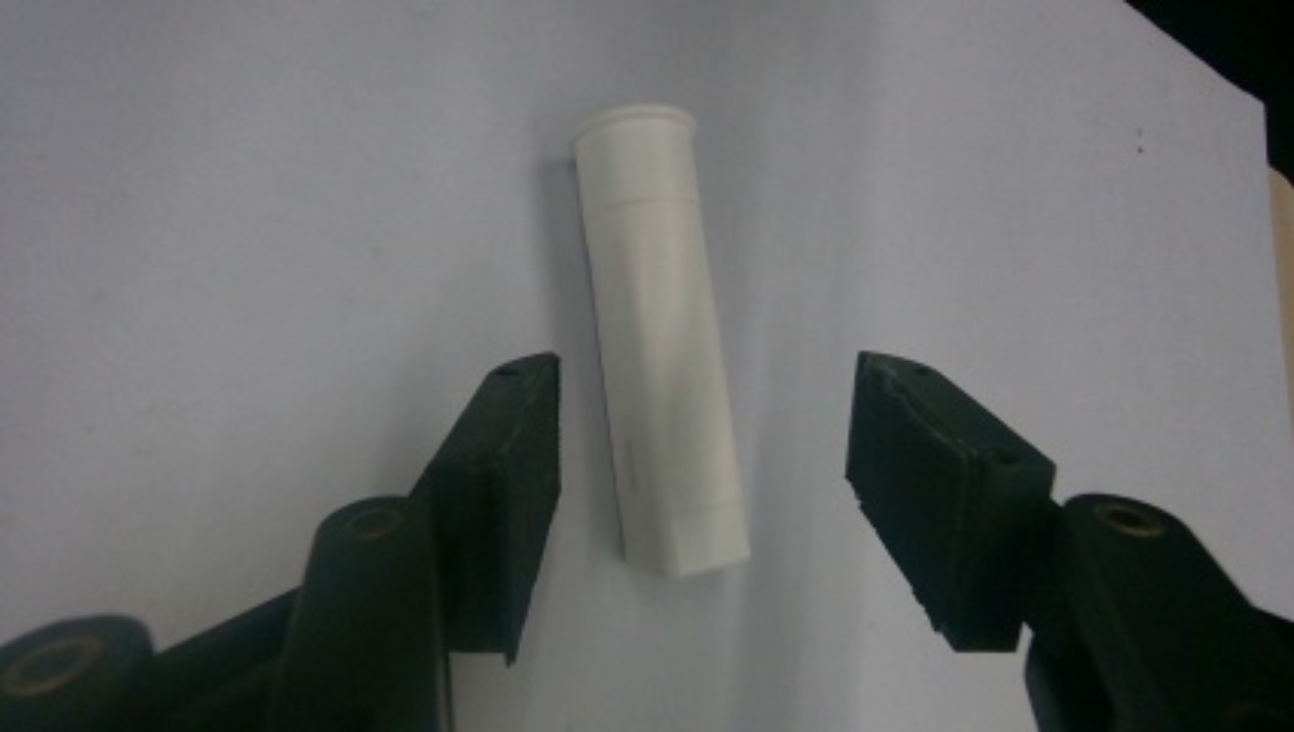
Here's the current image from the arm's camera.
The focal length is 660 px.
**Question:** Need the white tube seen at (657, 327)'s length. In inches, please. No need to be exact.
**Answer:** 3

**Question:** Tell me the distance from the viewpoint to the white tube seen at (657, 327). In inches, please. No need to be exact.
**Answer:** 5

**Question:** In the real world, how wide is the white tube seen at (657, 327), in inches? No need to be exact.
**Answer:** 1

